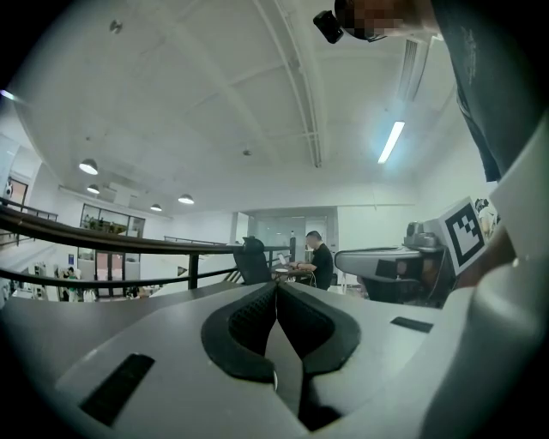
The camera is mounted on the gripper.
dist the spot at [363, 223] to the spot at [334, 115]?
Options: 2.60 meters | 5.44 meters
2.60 meters
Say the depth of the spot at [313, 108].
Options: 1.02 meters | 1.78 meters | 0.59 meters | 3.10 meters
1.78 meters
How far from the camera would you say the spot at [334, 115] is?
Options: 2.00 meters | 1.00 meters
2.00 meters
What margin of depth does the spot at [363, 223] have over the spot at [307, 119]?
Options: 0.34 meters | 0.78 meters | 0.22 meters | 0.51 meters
0.78 meters
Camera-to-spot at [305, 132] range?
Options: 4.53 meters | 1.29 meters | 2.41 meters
2.41 meters
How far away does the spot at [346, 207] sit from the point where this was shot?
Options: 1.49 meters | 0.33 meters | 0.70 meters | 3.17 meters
3.17 meters
